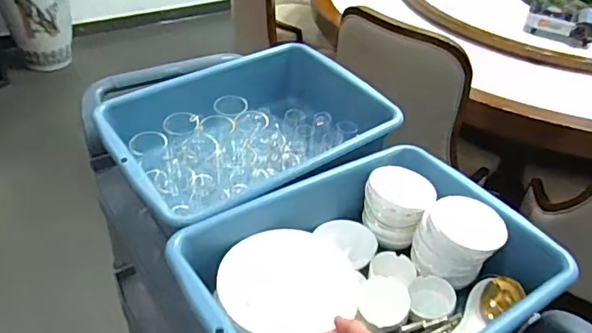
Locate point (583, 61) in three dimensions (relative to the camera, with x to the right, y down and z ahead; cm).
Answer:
(110.1, -40.2, 195.0)

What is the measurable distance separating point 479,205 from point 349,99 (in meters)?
0.369

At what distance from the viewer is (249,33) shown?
2045 mm

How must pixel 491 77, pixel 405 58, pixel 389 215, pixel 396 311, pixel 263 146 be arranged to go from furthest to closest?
pixel 491 77 → pixel 405 58 → pixel 263 146 → pixel 389 215 → pixel 396 311

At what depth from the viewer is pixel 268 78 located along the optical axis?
1152 mm

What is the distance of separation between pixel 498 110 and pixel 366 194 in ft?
4.025

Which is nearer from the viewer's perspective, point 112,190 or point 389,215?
point 389,215

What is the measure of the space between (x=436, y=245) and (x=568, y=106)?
118.2cm

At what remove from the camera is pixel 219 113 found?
106.1 cm

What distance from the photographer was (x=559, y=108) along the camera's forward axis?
1.719 metres

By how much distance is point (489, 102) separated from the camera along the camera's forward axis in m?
1.916

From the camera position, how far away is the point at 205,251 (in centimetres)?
74.6

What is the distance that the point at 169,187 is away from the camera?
37.90 inches

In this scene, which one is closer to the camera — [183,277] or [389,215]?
[183,277]

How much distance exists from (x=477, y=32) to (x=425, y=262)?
1650 mm

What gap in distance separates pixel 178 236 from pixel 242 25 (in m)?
1.500

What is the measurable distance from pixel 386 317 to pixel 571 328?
258 mm

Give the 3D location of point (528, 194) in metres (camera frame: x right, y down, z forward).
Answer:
(0.785, 0.096, 1.714)

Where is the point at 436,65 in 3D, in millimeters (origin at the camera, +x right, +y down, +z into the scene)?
(370, -265, 1337)

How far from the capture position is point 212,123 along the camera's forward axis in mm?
1067

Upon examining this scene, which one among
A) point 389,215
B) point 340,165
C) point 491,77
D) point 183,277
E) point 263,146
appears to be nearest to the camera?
point 183,277

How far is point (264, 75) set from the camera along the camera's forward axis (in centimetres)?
114.2

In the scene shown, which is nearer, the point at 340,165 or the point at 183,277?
the point at 183,277
